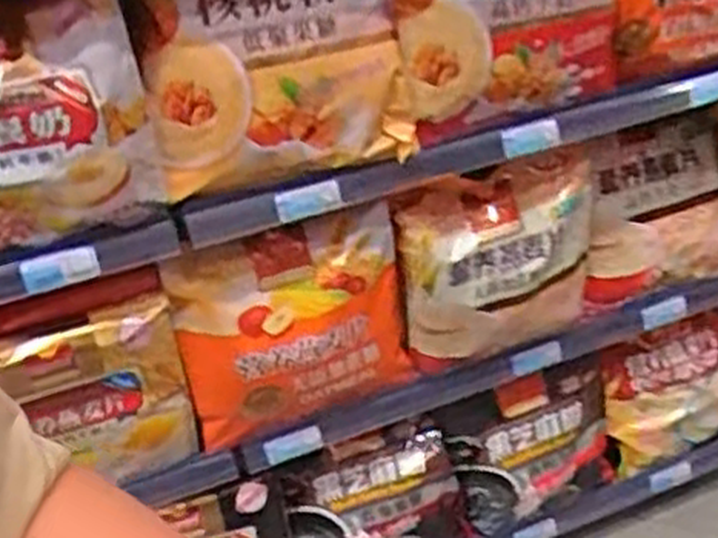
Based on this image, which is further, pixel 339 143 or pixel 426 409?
pixel 426 409

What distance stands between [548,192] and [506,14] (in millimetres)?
281

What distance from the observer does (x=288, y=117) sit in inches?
45.24

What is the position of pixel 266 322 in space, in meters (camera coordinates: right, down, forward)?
(-0.125, 0.072, 1.275)

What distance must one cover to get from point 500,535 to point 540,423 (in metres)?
0.227

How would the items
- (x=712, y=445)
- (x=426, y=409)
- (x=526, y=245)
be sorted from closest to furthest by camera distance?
1. (x=526, y=245)
2. (x=426, y=409)
3. (x=712, y=445)

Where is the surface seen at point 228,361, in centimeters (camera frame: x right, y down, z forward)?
(-17.6, 12.6, 127.2)

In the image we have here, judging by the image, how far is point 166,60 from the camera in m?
1.107

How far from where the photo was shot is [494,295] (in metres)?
1.367

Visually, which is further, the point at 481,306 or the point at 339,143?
the point at 481,306

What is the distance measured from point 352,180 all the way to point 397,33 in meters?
0.196

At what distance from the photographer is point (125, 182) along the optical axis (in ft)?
3.629

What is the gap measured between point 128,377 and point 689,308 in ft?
3.028

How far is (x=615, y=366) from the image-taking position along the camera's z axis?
1595mm

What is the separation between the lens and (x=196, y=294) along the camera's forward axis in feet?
4.010

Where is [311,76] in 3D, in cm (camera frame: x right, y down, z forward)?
(-5.7, -23.3, 113.0)

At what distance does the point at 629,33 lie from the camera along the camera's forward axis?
1.253m

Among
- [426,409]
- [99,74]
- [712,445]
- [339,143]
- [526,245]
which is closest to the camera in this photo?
[99,74]

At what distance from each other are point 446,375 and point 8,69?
0.770 metres

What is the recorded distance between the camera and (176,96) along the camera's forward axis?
1106 mm

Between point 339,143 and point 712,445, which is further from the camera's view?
point 712,445

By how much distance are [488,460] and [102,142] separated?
828mm

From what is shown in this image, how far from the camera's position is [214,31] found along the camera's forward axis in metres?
1.100
